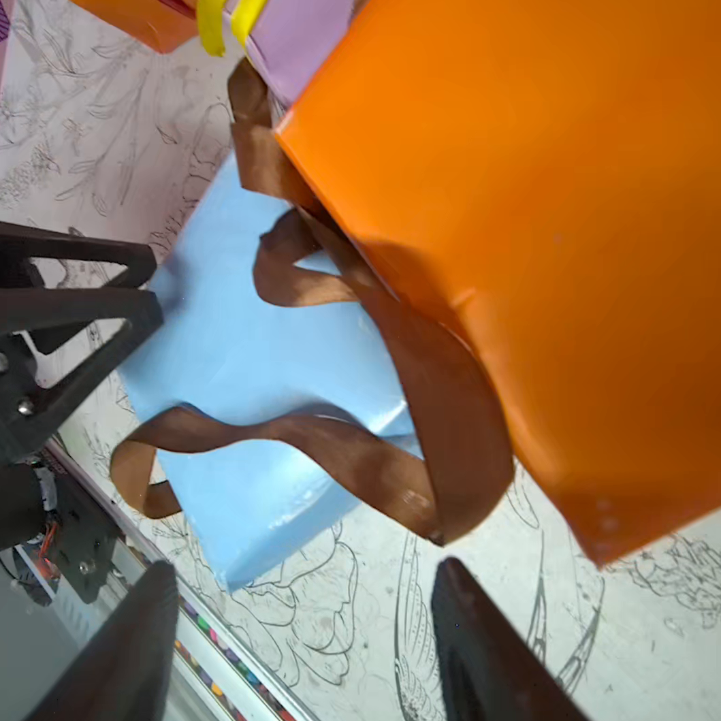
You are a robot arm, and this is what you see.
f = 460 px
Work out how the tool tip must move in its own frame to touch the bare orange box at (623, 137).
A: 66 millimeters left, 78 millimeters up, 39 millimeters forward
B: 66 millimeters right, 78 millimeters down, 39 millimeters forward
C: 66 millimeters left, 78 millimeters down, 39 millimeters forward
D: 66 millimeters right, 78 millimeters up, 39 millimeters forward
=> D
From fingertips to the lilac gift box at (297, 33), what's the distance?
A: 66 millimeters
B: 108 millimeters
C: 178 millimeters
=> C
